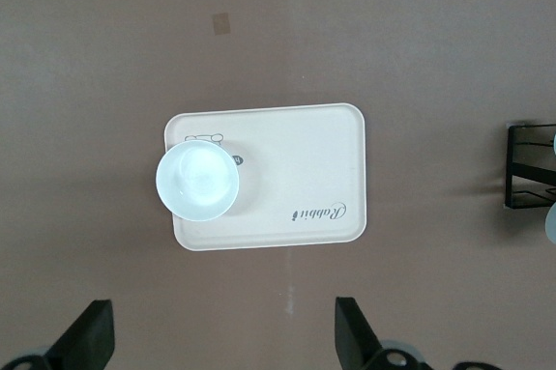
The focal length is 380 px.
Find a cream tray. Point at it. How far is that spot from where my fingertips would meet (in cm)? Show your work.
Where the fingertips would meet: pixel (226, 305), depth: about 16.4 cm
Cream tray: pixel (306, 170), depth: about 58.5 cm
Ahead = object depth - fingertip depth = 58.5 - 16.4 = 42.1 cm
Right of the fingertips: about 9.8 cm
Down from the fingertips: about -5.1 cm
Distance = sqrt(ahead^2 + right^2 + down^2) = sqrt(42.1^2 + 9.8^2 + (-5.1)^2) = 43.5 cm
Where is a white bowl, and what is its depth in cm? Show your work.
Position in the image: (196, 182)
Opposite edges: (156, 180), (239, 180)
Apparent span = 239 - 156 = 83 px
Physical span: about 12.0 cm
Depth = focal length * physical span / apparent span = 380 * 12.0 / 83 = 54.9 cm
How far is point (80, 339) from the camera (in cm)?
12.1
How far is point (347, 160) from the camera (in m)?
0.582
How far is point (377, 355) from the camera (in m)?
0.110
